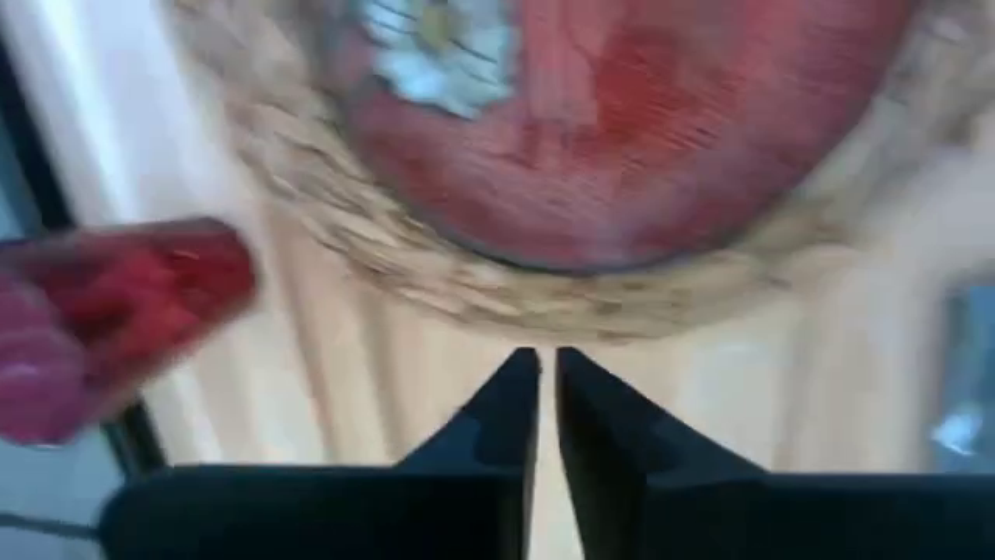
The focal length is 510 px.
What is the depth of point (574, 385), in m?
0.085
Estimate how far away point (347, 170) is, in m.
0.277
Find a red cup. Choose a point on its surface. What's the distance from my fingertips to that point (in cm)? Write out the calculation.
Where the fingertips would meet: at (548, 372), depth ≈ 11.0 cm
Red cup: at (115, 294), depth ≈ 23.1 cm
Forward = object depth - fingertip depth = 23.1 - 11.0 = 12.1 cm
Right of the fingertips ≈ -18.9 cm
Down from the fingertips ≈ -1.4 cm
Distance = sqrt(forward^2 + right^2 + down^2) = sqrt(12.1^2 + (-18.9)^2 + (-1.4)^2) = 22.5 cm
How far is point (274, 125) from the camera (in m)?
0.280
